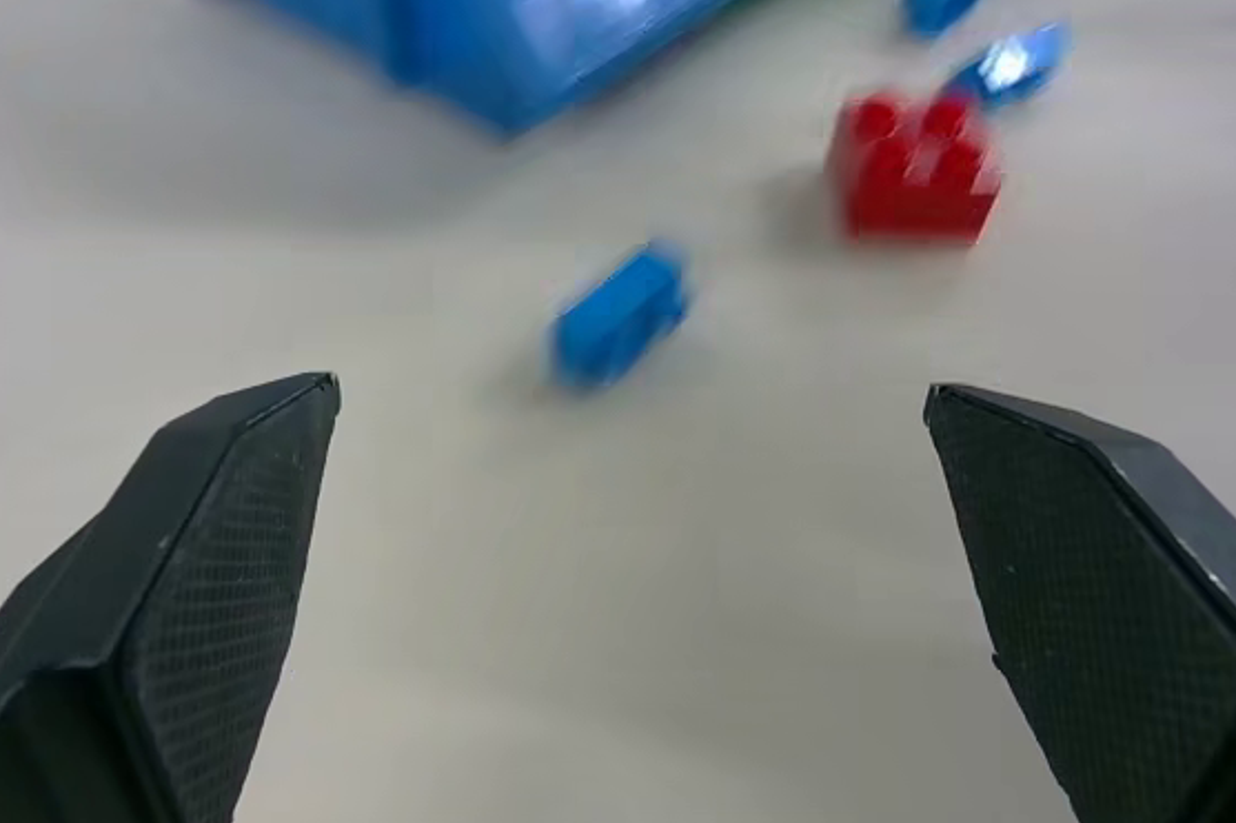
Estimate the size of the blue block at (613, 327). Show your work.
Real span: about 3.4 cm
Edge pixels: (557, 373), (682, 271)
Span in the image = sqrt((682 - 557)^2 + (373 - 271)^2) = 161 px
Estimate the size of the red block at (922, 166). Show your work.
Real span: about 3.9 cm
Edge pixels: (828, 161), (996, 171)
Span in the image = sqrt((996 - 828)^2 + (171 - 161)^2) = 168 px
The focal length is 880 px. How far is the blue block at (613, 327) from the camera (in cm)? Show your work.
Depth = focal length * real span / span in the image = 880 * 3.4 / 161 = 18.6 cm
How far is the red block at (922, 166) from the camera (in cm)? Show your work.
Depth = focal length * real span / span in the image = 880 * 3.9 / 168 = 20.4 cm
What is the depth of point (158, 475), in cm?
6.9
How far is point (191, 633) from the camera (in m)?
0.064
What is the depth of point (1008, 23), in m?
0.267
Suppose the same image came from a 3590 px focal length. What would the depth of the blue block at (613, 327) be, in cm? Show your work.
Depth = focal length * real span / span in the image = 3590 * 3.4 / 161 = 75.8 cm
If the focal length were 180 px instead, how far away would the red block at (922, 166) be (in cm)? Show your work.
Depth = focal length * real span / span in the image = 180 * 3.9 / 168 = 4.2 cm
